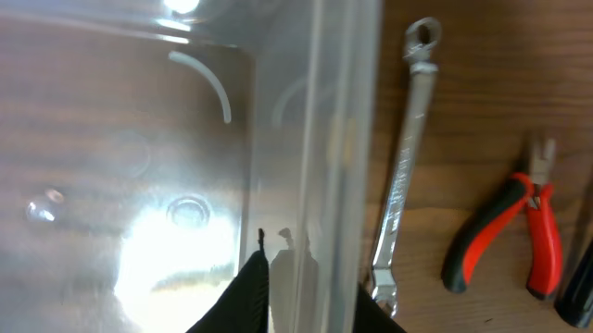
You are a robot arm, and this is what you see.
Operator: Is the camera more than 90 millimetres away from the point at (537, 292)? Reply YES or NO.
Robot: YES.
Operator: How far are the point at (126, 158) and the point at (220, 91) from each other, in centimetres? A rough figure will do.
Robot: 5 centimetres.
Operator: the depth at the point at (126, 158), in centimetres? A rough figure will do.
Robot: 14 centimetres.
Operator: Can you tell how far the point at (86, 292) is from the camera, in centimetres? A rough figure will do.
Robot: 14 centimetres.
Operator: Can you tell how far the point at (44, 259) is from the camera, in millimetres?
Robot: 138 millimetres.
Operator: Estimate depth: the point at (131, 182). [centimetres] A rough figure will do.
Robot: 14 centimetres.
